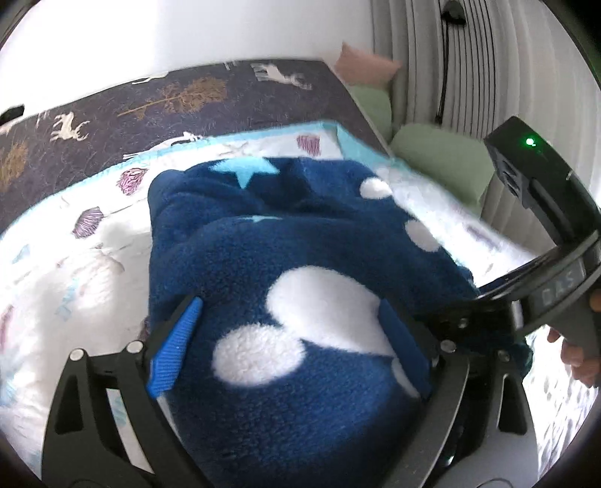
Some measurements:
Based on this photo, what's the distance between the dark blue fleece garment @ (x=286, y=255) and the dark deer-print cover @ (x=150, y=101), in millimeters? approx. 946 mm
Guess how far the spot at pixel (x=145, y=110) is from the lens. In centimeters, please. approx. 64.3 cm
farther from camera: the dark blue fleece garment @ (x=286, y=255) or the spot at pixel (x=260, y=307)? the dark blue fleece garment @ (x=286, y=255)
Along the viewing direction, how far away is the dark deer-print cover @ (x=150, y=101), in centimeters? approx. 66.2 cm
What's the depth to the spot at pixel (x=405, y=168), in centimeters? approx. 76.6 cm
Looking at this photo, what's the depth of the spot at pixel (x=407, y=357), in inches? approx. 2.9 in
